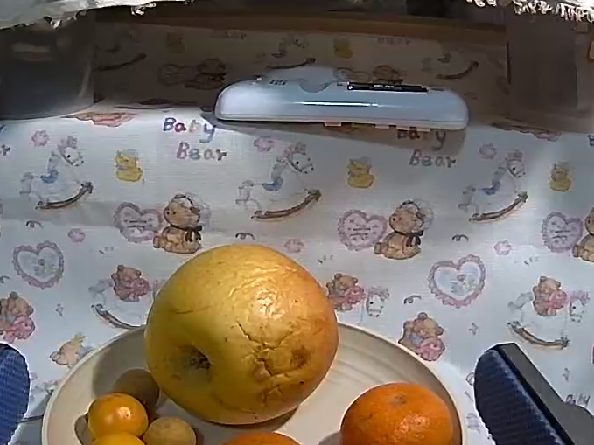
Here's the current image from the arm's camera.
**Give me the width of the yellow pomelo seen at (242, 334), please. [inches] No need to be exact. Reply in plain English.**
The yellow pomelo seen at (242, 334) has a width of 3 inches.

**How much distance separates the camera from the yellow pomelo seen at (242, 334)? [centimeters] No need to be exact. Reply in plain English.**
From where the picture was taken, the yellow pomelo seen at (242, 334) is about 22 centimeters away.

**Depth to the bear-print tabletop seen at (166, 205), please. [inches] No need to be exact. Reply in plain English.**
The distance from the camera to the bear-print tabletop seen at (166, 205) is 12 inches.

